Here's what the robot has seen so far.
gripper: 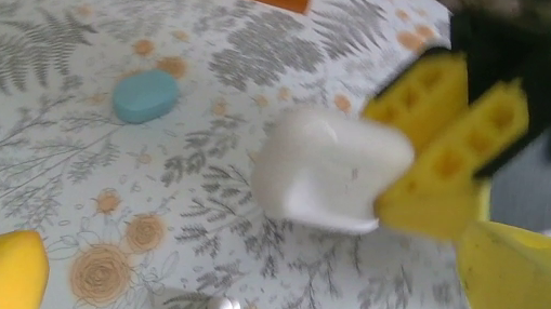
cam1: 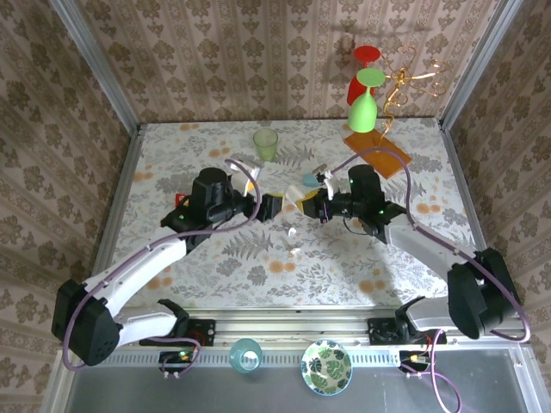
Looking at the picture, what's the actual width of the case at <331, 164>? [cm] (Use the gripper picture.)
Maybe 4.7 cm.
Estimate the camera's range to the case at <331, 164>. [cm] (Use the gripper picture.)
It's roughly 14.1 cm from the lens.
